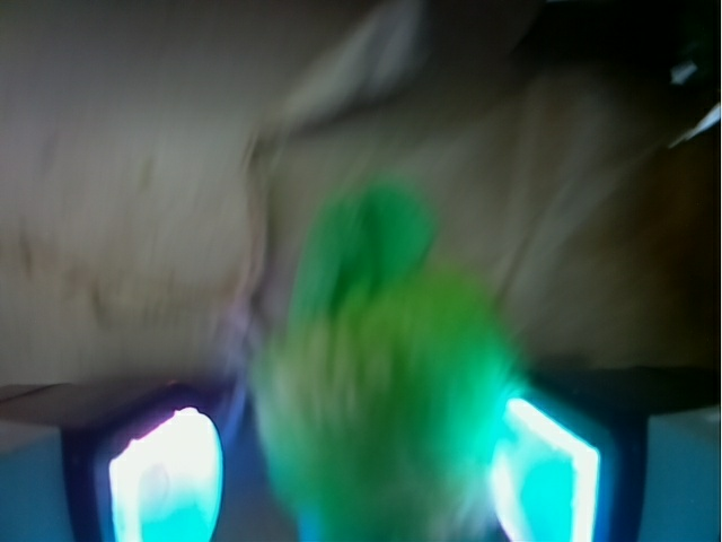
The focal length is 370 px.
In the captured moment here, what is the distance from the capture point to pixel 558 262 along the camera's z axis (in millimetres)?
77

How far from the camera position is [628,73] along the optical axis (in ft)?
0.240

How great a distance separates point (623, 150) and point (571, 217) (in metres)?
0.019

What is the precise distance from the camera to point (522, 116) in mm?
77

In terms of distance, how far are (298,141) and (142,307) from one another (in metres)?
0.044

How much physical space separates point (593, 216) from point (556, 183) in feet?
0.036

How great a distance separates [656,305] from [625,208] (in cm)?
2.3

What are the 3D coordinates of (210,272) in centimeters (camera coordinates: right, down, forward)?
(-2.5, -0.1, 7.0)

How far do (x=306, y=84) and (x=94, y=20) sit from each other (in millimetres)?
42

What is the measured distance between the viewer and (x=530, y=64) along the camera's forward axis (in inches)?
2.99

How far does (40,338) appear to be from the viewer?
0.203ft

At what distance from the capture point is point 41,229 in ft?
0.204

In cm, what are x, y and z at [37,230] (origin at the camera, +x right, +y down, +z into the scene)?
(-5.4, -0.8, 6.2)

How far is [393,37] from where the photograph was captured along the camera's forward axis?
0.075 metres

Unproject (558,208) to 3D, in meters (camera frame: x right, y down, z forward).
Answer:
(0.046, -0.014, 0.077)

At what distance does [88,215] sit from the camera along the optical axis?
0.064 metres

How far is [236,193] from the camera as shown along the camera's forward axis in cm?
7.2

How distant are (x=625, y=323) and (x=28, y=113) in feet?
0.414
